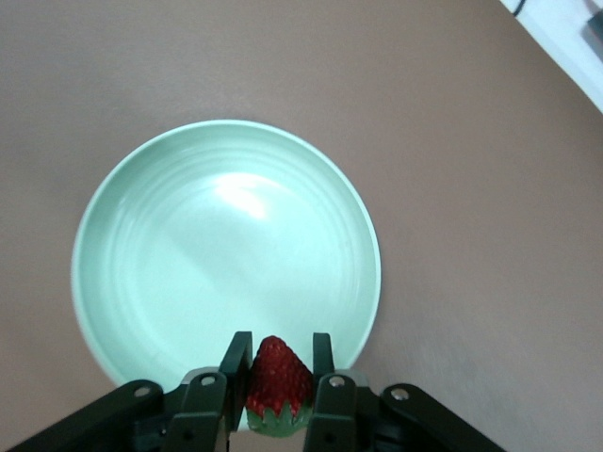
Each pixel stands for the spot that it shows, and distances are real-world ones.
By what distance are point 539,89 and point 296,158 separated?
7.19 inches

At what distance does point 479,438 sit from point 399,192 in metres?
0.19

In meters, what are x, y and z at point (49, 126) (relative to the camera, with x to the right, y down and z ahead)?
(-0.183, -0.074, 0.259)

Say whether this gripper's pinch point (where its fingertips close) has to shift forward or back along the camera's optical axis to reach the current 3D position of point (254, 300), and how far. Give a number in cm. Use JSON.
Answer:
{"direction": "forward", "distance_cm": 8.8}

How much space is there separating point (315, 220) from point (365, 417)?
0.518 feet

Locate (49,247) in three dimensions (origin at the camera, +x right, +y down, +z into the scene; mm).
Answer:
(-183, 12, 259)

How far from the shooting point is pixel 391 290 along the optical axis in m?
0.26

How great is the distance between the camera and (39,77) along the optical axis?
0.851ft

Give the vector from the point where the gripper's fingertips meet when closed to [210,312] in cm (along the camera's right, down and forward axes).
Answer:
(-5.5, -0.5, 8.8)

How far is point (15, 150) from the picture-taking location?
0.851 ft

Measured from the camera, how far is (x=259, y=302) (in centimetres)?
25.3

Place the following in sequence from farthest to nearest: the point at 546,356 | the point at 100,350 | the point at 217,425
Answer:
1. the point at 546,356
2. the point at 100,350
3. the point at 217,425

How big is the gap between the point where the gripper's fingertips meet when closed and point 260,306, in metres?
0.09

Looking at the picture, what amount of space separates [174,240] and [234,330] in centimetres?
7.4

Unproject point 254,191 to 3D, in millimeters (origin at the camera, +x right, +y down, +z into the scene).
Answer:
(-34, -27, 253)

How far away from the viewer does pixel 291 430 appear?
129mm

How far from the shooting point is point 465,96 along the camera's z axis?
0.852ft

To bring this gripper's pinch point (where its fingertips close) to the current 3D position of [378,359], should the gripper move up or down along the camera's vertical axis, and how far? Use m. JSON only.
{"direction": "down", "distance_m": 0.030}

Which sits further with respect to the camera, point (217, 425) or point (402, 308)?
point (402, 308)

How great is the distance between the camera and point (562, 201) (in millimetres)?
259

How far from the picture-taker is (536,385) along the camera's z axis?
0.850 feet

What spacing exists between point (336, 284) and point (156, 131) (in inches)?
6.59

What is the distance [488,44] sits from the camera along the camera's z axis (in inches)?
10.23

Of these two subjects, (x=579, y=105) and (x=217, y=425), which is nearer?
(x=217, y=425)

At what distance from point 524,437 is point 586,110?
238mm

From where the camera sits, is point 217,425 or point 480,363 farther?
point 480,363

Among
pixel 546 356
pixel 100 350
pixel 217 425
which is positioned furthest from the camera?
pixel 546 356
